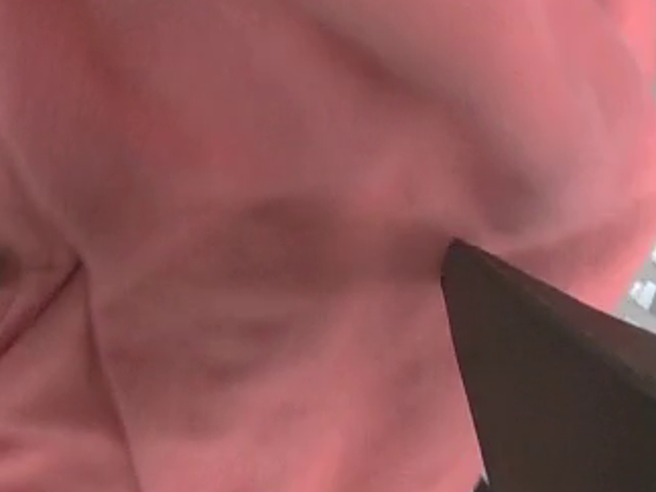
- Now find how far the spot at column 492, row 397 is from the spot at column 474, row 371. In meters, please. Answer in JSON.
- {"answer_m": 0.010}
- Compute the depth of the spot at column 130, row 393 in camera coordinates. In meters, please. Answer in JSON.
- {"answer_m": 0.152}
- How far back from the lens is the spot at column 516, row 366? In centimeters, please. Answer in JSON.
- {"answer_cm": 12.1}
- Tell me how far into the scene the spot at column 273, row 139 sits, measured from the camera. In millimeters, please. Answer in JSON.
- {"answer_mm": 130}
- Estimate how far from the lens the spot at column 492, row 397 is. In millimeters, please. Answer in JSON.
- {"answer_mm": 133}
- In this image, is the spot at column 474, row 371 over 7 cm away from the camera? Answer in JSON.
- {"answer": true}
